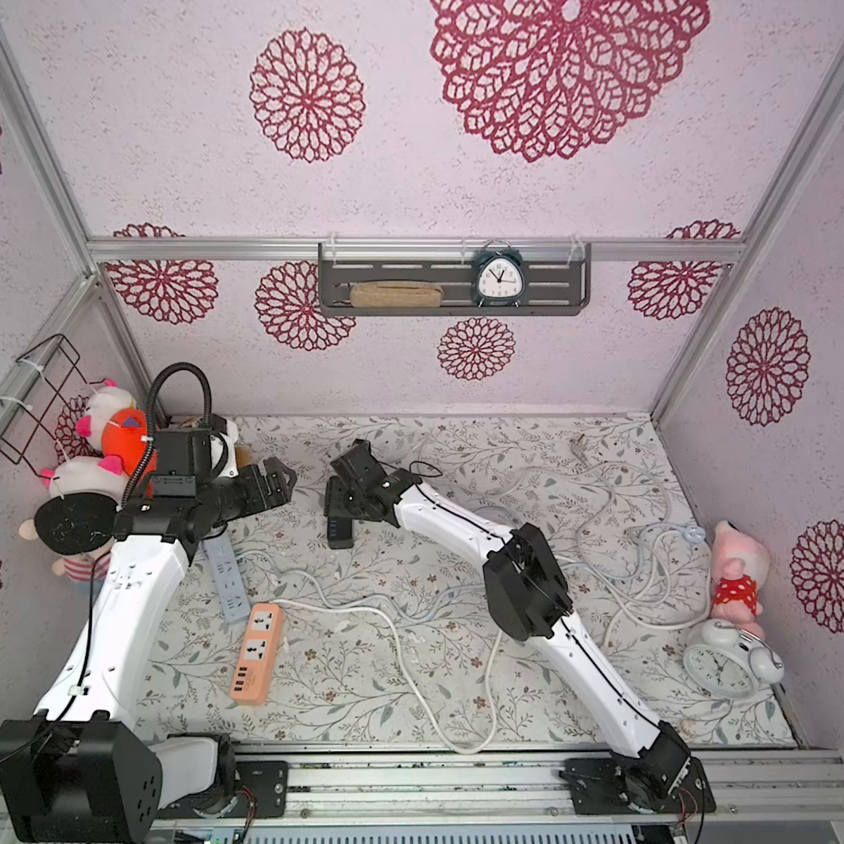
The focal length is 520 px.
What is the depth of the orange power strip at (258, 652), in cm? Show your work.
Actual size ≈ 15.7 cm
Edge pixels: (247, 701), (269, 602)
Apparent size = √((269 - 247)² + (701 - 602)²) = 101 px
Depth = focal length · actual size / apparent size = 520 · 15.7 / 101 = 80.8 cm
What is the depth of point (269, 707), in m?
0.83
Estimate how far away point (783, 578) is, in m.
0.90
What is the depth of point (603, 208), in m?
0.91
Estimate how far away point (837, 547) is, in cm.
79.7
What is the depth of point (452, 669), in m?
0.87
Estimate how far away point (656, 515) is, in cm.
106.9
